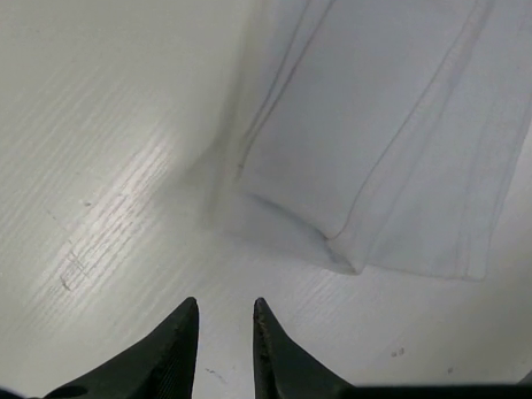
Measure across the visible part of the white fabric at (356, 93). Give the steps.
Physical span ≈ 16.0 cm
Edge pixels: (263, 67), (522, 140)
Apparent span = √((522 − 263)² + (140 − 67)²) = 269 px
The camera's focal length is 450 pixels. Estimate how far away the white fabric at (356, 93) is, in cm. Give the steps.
Distance = focal length × physical span ÷ apparent span = 450 × 16.0 ÷ 269 = 26.8 cm
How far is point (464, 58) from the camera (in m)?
0.251
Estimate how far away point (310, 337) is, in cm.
28.4
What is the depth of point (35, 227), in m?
0.254
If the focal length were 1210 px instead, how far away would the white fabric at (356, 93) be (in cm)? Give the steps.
Distance = focal length × physical span ÷ apparent span = 1210 × 16.0 ÷ 269 = 72.0 cm
